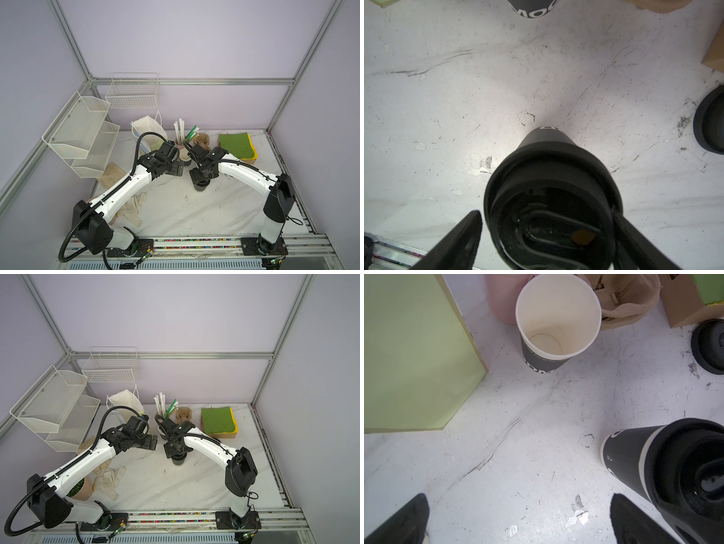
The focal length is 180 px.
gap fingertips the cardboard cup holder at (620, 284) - 32 cm
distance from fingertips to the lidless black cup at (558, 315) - 22 cm
